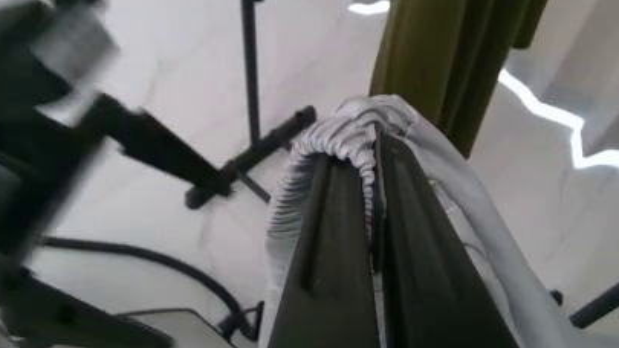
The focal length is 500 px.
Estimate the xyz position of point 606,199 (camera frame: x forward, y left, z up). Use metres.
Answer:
(1.213, -0.737, -0.062)

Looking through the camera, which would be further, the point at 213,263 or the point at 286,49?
the point at 286,49

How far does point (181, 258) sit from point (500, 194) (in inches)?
29.73

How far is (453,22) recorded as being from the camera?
0.485 m

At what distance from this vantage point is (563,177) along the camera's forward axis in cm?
124.2

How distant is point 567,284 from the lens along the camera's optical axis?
1.076 m

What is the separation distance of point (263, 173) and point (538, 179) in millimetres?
686

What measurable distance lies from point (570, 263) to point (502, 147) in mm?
336

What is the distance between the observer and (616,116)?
1169 millimetres

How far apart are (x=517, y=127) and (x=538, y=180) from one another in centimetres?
17.3

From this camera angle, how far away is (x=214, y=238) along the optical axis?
1.078m

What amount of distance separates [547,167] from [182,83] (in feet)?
3.220

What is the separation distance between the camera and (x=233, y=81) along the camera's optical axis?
4.446ft

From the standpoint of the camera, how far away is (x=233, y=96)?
4.333 ft

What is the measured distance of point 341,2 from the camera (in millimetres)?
1587

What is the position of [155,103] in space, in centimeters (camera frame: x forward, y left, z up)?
(129.0, 39.8, 18.5)

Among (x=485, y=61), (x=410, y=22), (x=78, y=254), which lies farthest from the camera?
(x=78, y=254)

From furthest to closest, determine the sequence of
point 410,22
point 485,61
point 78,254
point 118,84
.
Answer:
point 118,84 > point 78,254 > point 485,61 > point 410,22

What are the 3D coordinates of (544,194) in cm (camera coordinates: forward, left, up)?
(121.0, -58.0, -5.0)

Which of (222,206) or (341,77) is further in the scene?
(341,77)

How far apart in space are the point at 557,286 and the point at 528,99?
1.818ft

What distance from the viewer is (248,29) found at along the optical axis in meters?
0.895

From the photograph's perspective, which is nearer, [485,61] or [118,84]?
[485,61]
